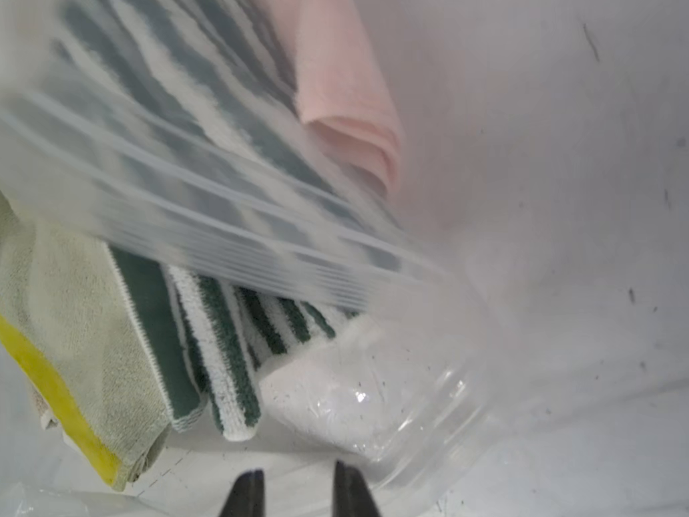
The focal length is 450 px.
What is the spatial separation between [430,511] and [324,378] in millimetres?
69

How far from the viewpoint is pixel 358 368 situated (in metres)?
0.215

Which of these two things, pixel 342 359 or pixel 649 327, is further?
pixel 342 359

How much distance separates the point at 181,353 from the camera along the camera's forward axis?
0.176 m

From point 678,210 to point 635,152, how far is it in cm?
2.2

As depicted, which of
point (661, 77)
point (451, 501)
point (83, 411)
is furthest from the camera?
point (83, 411)

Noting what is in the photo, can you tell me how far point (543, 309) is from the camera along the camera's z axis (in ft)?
0.586

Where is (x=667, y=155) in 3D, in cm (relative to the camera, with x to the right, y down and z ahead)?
(10.8, -3.3, 16.2)

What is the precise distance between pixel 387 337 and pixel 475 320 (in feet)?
0.130

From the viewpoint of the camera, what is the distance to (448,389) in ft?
0.640

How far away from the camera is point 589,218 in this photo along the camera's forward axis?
17.2 centimetres

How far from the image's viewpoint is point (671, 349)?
0.528 ft

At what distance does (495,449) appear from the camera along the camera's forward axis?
18.6 cm

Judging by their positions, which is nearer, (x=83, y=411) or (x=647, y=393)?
(x=647, y=393)

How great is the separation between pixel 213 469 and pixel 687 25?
0.934ft

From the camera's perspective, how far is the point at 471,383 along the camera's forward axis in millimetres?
191

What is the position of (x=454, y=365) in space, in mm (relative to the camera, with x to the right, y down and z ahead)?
(44, 41, 194)

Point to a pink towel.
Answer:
(341, 44)

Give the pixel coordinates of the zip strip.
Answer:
(230, 226)
